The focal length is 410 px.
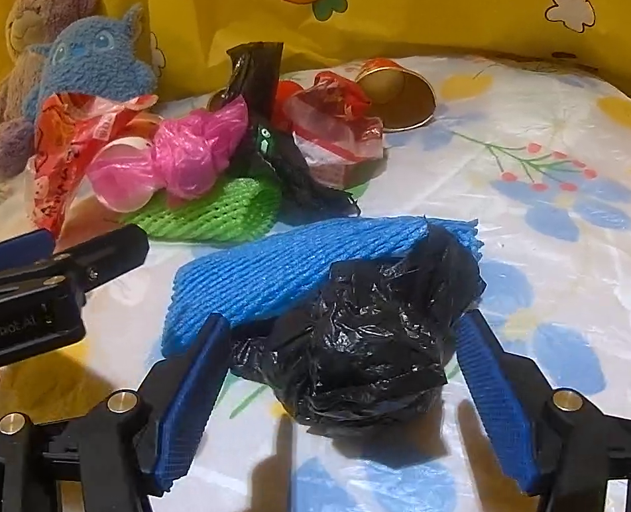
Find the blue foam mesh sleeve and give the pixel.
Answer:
(279, 271)

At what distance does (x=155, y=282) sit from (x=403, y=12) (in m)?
0.404

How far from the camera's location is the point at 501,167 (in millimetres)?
282

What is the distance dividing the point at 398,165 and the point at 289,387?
0.224 m

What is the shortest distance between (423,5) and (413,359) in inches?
16.92

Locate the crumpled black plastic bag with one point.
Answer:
(365, 350)

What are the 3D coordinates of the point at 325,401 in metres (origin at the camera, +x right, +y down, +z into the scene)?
(0.003, 0.047, 0.127)

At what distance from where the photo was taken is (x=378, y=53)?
0.476m

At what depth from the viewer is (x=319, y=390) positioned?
0.128 meters

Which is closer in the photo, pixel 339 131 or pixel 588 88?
pixel 339 131

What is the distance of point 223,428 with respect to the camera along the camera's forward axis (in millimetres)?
165

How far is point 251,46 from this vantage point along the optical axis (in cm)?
27.7

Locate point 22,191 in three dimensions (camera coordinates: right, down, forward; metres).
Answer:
(-0.363, -0.070, 0.406)

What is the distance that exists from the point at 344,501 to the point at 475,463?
51 millimetres

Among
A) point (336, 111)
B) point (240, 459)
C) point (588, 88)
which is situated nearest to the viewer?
point (240, 459)

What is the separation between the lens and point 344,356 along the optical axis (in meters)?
0.123

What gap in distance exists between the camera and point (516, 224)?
232 mm

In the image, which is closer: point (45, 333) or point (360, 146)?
point (45, 333)

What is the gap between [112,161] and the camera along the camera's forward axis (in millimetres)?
253
